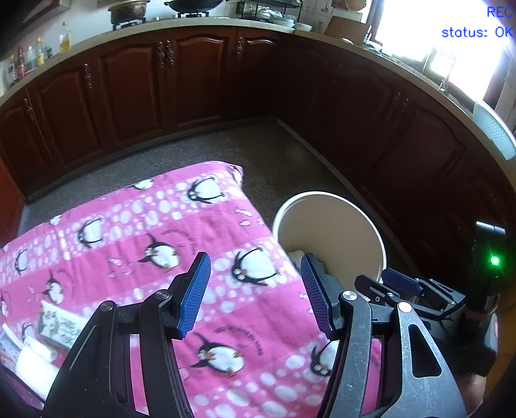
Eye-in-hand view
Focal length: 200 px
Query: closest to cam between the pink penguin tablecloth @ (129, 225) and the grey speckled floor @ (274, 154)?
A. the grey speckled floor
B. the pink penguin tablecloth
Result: B
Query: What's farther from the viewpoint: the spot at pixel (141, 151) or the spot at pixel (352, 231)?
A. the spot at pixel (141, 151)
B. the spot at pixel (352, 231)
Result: A
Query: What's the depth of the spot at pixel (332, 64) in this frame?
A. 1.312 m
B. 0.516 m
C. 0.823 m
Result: C
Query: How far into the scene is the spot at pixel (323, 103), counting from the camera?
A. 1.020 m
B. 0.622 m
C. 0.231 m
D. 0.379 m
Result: A
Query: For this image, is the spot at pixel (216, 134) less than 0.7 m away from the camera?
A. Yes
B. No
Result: B
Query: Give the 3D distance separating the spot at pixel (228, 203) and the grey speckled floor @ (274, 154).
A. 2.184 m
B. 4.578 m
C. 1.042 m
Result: C
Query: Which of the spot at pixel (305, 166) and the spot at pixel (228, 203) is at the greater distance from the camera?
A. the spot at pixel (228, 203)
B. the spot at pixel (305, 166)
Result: B
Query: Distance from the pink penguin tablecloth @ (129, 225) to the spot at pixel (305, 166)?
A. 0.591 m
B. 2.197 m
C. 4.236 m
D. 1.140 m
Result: D
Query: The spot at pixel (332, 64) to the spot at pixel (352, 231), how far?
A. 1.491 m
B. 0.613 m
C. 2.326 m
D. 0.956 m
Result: D
